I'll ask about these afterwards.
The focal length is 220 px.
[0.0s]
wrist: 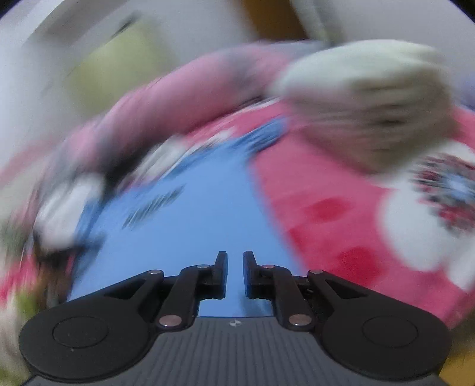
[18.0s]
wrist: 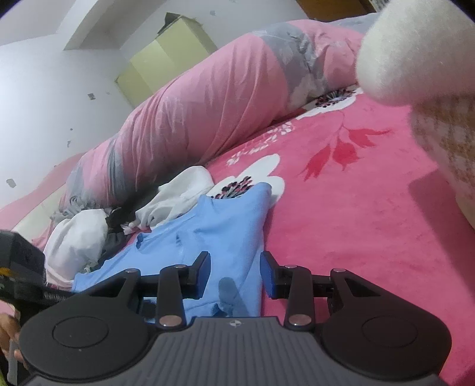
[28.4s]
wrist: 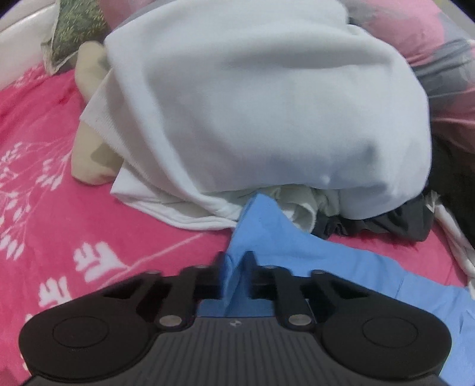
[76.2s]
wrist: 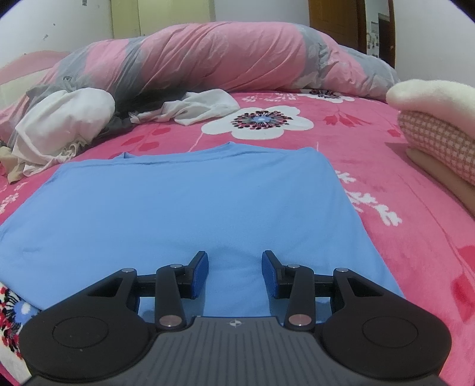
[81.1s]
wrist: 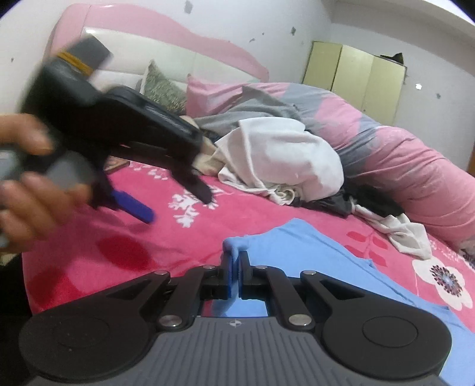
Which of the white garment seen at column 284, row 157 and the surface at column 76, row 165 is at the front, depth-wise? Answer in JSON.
{"answer": "surface at column 76, row 165"}
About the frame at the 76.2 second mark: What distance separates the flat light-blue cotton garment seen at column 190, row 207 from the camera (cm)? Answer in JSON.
{"answer_cm": 22.2}
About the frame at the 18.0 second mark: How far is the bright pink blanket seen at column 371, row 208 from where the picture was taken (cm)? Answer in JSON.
{"answer_cm": 16.4}
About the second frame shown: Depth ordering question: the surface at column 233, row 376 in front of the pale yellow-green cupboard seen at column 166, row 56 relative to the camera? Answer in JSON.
{"answer": true}
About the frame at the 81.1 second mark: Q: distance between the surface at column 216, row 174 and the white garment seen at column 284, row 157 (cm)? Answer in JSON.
{"answer_cm": 15.8}
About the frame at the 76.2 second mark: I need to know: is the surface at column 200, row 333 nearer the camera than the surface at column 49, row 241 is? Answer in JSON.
{"answer": true}
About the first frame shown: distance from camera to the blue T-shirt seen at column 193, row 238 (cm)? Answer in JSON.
{"answer_cm": 31.2}
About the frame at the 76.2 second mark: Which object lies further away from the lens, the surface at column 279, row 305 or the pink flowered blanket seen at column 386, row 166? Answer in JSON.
{"answer": "pink flowered blanket seen at column 386, row 166"}
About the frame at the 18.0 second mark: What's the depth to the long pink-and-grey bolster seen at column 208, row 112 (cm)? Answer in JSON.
{"answer_cm": 53.0}
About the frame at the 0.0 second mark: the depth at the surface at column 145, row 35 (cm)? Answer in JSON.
{"answer_cm": 164.0}
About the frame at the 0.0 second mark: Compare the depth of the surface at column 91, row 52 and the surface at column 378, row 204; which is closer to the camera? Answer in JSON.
{"answer": "surface at column 378, row 204"}
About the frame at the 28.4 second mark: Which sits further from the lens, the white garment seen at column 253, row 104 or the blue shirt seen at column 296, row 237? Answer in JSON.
{"answer": "blue shirt"}
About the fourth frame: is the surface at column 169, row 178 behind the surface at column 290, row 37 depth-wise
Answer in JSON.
{"answer": false}
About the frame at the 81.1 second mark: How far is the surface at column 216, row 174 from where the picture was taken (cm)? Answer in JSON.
{"answer_cm": 50.0}
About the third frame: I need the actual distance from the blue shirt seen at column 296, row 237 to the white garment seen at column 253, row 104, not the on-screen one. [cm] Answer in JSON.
{"answer_cm": 9.5}
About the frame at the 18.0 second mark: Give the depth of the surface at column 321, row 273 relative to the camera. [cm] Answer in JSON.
{"answer_cm": 14.5}
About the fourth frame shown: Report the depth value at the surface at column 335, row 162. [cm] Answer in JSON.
{"answer_cm": 29.1}
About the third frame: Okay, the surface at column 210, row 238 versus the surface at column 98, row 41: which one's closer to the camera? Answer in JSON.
{"answer": "surface at column 210, row 238"}
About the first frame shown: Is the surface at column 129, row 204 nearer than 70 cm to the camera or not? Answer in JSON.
{"answer": true}
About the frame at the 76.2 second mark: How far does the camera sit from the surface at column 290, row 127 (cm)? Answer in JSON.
{"answer_cm": 44.1}
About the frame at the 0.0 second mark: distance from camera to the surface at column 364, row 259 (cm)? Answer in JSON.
{"answer_cm": 17.5}
